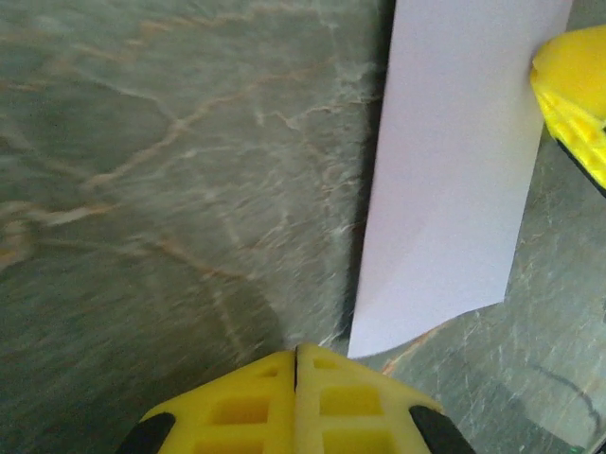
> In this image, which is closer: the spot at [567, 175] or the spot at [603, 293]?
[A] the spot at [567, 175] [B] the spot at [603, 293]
A
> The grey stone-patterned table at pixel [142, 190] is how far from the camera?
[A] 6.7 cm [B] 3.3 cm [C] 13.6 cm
A
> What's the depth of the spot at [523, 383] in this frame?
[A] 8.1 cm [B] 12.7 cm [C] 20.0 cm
C
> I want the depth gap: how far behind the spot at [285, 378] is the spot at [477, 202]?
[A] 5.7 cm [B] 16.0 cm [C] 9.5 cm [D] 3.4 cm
A
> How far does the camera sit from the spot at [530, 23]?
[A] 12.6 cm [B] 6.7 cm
A
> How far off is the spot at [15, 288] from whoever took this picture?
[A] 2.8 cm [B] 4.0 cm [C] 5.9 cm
C
